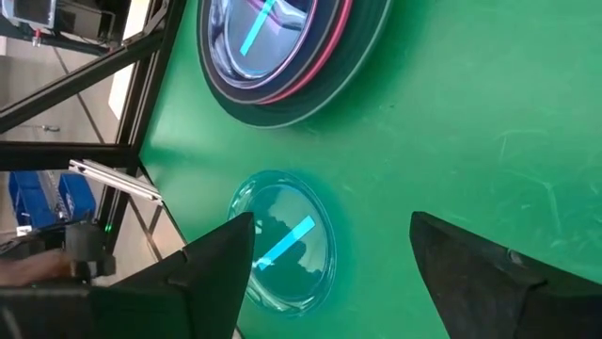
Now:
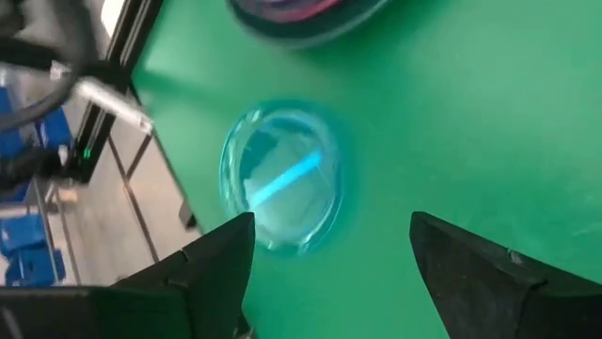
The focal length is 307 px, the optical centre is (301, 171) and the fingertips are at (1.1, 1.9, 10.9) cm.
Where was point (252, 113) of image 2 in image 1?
[250, 181]
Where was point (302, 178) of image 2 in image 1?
[299, 242]
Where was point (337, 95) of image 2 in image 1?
[319, 161]
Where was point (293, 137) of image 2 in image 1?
[287, 204]
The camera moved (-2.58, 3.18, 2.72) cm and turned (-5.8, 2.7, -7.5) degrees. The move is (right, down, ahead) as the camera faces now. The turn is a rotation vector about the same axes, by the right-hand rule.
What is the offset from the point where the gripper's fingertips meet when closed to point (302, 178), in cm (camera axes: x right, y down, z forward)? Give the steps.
Match in image 1: (299, 242)
Lens distortion: small
Without the rotation = (299, 242) rotated by (5.8, -2.7, 7.5) degrees = (278, 208)
Disparity in y = 208 − 178 = 30 px
Pixels from centre = 208 − 171 = 37 px
Depth = (focal length × move down − pixels from centre × move ahead) / disparity = (307 × 3.18 − 37 × 2.72) / 30 = (976.26 − 100.64) / 30 = 875.62 / 30 = 29.2 cm
Right of the camera = (x − centre x) × depth / focal length = (302 − 301) × 29.2 / 307 = 0.1 cm
Down from the camera = (y − centre y) × depth / focal length = (178 − 171) × 29.2 / 307 = 0.7 cm
From the fingertips = (right, down, depth) − fingertips = (0.1, 0.7, 29.2) − (1.1, 1.9, 10.9) = (-1.0, -1.2, 18.3) cm
Would closing now pinch that exact spot? no
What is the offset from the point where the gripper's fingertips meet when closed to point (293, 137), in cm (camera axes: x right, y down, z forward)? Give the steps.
Match in image 1: (287, 204)
Lens distortion: small
Without the rotation = (287, 204) rotated by (5.8, -2.7, 7.5) degrees = (270, 170)
Disparity in y = 170 − 137 = 33 px
Pixels from centre = 170 − 171 = -1 px
Depth = (focal length × move down − pixels from centre × move ahead) / disparity = (307 × 3.18 − (-1) × 2.72) / 33 = (976.26 − (-2.72)) / 33 = 978.98 / 33 = 29.7 cm
Right of the camera = (x − centre x) × depth / focal length = (293 − 301) × 29.7 / 307 = -0.8 cm
Down from the camera = (y − centre y) × depth / focal length = (137 − 171) × 29.7 / 307 = -3.3 cm
From the fingertips = (right, down, depth) − fingertips = (-0.8, -3.3, 29.7) − (1.1, 1.9, 10.9) = (-1.9, -5.2, 18.8) cm
Would closing now pinch that exact spot? no
